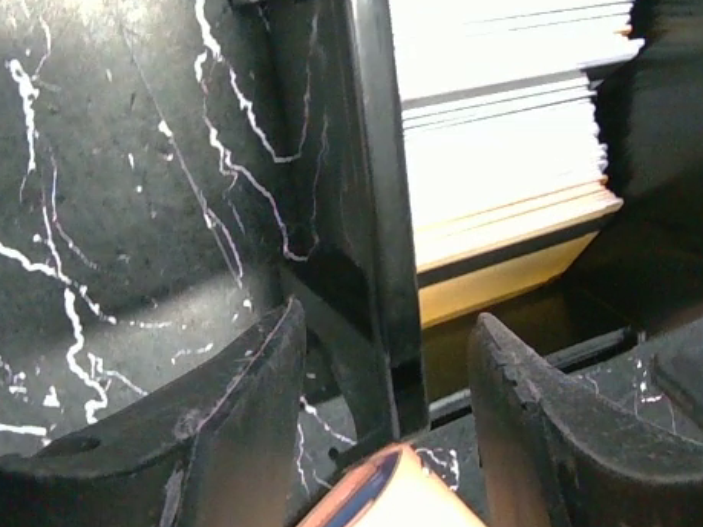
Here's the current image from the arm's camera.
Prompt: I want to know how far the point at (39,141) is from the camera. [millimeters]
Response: 176mm from the camera.

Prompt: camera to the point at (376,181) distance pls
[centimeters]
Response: It's about 14.0cm away.

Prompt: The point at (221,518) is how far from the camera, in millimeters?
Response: Roughly 79mm.

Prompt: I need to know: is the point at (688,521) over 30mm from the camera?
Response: Yes

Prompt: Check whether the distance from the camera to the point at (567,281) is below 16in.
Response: Yes

